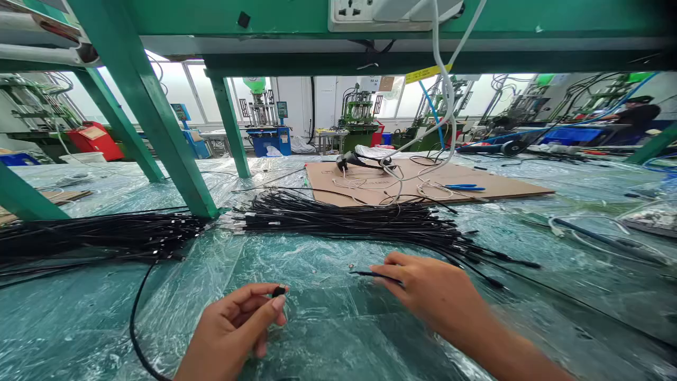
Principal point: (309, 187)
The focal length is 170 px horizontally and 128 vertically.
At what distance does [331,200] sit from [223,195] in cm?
38.1

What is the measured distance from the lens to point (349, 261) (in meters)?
0.306

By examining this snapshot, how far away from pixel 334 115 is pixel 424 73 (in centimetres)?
429.6

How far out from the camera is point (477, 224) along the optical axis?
1.362ft

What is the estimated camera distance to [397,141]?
186.41 inches

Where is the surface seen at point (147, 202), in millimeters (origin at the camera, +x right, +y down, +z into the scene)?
(-553, 69, 563)

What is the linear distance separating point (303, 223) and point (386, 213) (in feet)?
0.710

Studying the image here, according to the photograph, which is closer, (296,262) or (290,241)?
(296,262)

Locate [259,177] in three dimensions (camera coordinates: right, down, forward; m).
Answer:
(-0.227, -0.062, 0.751)

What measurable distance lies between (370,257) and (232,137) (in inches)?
26.15

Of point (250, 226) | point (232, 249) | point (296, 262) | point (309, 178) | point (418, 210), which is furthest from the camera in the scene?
point (309, 178)

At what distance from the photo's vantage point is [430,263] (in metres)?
0.183

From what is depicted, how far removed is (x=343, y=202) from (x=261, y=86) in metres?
3.107

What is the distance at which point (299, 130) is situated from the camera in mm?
4379

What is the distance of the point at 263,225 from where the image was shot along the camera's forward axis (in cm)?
40.7

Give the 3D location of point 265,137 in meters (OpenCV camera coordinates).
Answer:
(-0.924, -1.411, 3.527)

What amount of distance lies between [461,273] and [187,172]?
0.477 metres

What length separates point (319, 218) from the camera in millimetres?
415

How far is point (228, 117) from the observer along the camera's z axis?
57.0 cm

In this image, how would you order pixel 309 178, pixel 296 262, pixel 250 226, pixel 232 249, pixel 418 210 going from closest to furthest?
pixel 296 262, pixel 232 249, pixel 250 226, pixel 418 210, pixel 309 178

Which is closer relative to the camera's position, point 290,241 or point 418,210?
point 290,241

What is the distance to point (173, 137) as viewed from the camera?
30.1 cm
